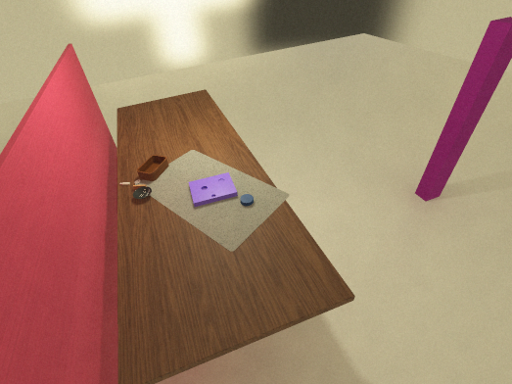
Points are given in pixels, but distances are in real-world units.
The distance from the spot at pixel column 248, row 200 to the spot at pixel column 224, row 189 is 119 millimetres.
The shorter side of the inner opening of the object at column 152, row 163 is 80 millimetres.
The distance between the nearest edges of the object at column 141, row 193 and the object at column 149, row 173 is 60 millimetres.
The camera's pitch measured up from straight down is 48 deg.
